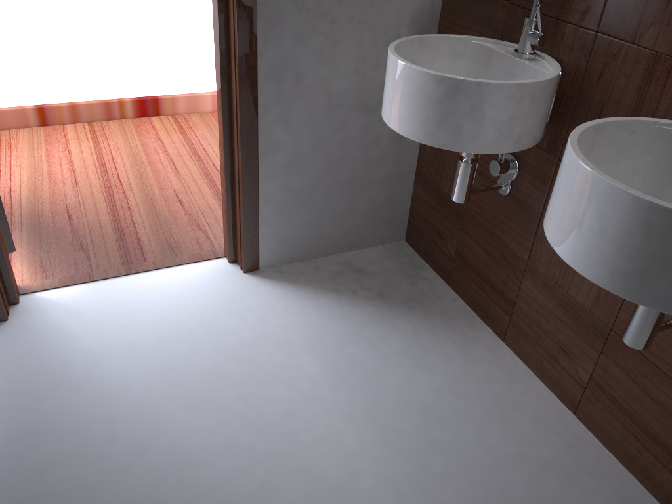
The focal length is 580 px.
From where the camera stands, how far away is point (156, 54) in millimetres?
3072

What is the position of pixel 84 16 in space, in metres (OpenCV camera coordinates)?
(-1.23, -1.15, 2.84)

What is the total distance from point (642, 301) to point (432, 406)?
0.83 metres

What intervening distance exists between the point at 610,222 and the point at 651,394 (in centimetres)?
70

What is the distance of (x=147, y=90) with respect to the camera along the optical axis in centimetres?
315

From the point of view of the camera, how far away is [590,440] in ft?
5.10

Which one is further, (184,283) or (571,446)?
(184,283)

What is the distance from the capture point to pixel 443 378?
67.3 inches

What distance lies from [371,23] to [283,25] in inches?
11.2

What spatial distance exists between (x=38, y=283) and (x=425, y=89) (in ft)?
4.71

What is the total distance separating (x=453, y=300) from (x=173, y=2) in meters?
2.12

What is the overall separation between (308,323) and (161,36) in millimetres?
1965

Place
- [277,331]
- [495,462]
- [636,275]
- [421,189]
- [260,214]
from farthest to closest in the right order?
[421,189] > [260,214] > [277,331] > [495,462] > [636,275]

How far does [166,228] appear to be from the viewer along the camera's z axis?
7.47 ft

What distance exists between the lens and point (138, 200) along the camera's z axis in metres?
2.44

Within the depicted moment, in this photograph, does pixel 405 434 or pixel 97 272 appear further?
pixel 97 272

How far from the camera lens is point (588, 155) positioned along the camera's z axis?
3.66 feet

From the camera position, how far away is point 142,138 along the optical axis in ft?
9.72

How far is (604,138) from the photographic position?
1.11 m

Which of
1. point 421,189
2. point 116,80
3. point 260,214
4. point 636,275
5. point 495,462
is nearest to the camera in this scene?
point 636,275

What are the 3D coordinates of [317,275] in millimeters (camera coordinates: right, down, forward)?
(-65, 86, 2091)

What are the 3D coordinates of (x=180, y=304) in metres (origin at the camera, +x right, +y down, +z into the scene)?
(-0.51, 0.17, 1.91)

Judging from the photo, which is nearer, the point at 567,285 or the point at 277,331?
the point at 567,285
